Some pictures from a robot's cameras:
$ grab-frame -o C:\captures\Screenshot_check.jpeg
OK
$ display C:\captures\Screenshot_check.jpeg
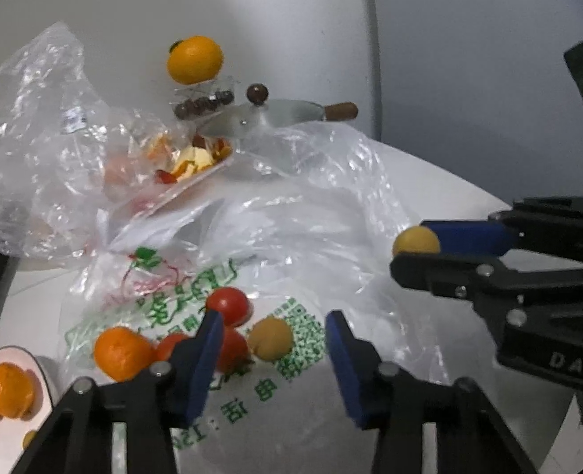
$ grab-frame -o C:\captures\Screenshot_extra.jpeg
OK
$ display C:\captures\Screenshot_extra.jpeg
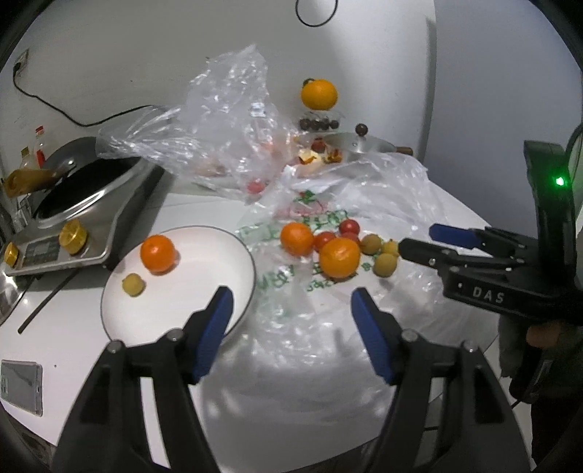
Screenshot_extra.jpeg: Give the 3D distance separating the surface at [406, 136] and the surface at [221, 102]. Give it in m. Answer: approximately 0.792 m
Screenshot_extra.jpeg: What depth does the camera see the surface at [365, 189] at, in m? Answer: approximately 0.310 m
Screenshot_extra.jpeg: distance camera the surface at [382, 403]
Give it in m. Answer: approximately 0.127 m
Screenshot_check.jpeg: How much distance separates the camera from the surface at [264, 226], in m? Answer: approximately 0.209 m
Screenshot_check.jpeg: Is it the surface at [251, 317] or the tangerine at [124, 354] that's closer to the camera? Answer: the tangerine at [124, 354]
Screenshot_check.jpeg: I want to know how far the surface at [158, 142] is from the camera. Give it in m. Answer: approximately 0.341 m
